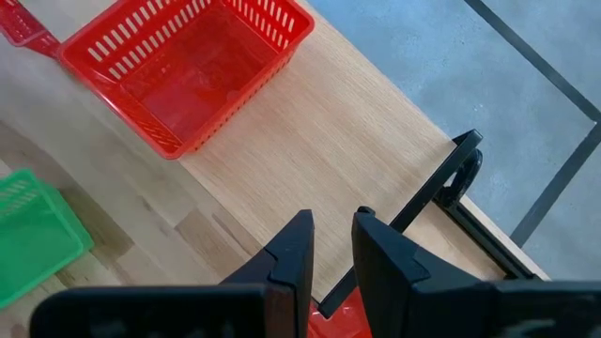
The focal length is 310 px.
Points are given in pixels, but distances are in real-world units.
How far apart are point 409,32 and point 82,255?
164.6 centimetres

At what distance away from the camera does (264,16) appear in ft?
0.88

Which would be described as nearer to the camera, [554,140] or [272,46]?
[272,46]

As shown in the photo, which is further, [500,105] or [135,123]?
[500,105]

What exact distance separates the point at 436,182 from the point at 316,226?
0.11 m

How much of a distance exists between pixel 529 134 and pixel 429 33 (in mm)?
737

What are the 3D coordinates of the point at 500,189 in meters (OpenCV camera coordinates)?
(0.959, 0.092, 1.489)

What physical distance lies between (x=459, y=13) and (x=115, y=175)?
1.84 m

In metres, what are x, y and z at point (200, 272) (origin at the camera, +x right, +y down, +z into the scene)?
(-0.134, 0.130, 0.384)

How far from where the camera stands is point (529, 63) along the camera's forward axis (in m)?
1.63

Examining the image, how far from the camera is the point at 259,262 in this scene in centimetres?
6.7

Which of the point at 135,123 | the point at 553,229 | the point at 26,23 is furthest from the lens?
the point at 553,229

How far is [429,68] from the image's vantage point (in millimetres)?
1533

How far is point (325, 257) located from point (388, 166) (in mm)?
101

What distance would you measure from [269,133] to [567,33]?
221.7 cm

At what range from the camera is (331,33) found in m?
0.30

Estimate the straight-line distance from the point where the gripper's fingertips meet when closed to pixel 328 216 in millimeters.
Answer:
160

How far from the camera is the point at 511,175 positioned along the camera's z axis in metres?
1.51

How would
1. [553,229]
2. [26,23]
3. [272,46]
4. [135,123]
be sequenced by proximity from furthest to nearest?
[553,229] → [26,23] → [272,46] → [135,123]

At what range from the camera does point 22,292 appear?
31.7 centimetres

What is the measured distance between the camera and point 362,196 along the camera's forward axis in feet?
0.90

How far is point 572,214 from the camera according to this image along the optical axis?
151.6 centimetres

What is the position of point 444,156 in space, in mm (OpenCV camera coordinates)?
(134, -14, 292)

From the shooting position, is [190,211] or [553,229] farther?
[553,229]

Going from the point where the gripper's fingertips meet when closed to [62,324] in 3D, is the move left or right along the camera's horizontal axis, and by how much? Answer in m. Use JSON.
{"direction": "left", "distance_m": 0.039}

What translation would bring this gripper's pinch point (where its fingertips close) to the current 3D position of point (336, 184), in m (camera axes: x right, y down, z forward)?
(0.017, -0.006, 0.165)

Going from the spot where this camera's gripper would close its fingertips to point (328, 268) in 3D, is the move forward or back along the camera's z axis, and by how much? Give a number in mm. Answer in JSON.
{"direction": "forward", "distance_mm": 150}
